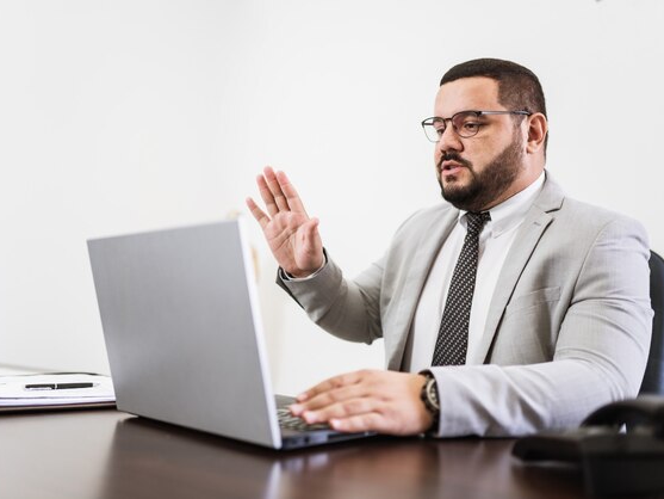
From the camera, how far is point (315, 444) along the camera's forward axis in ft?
3.18

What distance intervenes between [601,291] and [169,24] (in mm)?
2918

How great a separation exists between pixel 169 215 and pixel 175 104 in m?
0.54

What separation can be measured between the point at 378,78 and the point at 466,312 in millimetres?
1680

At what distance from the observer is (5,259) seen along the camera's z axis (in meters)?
3.21

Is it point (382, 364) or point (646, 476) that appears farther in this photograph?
point (382, 364)

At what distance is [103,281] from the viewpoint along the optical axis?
1.21 metres

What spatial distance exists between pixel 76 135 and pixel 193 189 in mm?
654

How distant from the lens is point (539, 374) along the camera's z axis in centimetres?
111

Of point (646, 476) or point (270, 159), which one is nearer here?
point (646, 476)

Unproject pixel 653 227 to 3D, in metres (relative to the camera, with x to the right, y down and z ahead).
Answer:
(0.91, -0.06, 2.21)

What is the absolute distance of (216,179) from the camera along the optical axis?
3.99 meters

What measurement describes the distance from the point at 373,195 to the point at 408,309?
4.58 ft

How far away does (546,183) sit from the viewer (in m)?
1.80

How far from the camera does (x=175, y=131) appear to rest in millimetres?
3815

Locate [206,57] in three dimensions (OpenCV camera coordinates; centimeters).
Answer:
(-63, -96, 394)

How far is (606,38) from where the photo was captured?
2.34 meters

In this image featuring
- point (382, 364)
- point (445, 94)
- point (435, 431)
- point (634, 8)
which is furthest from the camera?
point (382, 364)

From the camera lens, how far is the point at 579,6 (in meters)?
2.42

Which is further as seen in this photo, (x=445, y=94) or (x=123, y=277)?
(x=445, y=94)

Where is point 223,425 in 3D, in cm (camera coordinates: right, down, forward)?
(-14, 22, 99)

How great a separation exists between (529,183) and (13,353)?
2.31 metres

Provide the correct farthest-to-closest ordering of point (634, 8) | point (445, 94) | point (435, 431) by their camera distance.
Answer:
point (634, 8) > point (445, 94) > point (435, 431)
